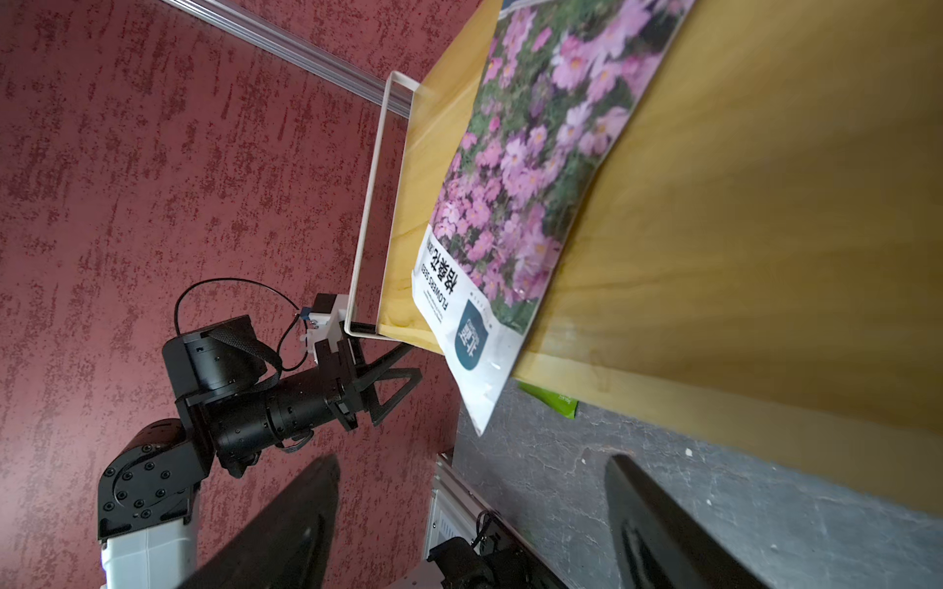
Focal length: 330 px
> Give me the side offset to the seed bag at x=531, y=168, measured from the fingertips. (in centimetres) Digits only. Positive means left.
-2.2
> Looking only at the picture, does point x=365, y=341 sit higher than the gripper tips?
yes
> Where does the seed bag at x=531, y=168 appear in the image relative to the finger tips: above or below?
above
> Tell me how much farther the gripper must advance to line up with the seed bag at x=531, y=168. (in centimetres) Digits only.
6.1
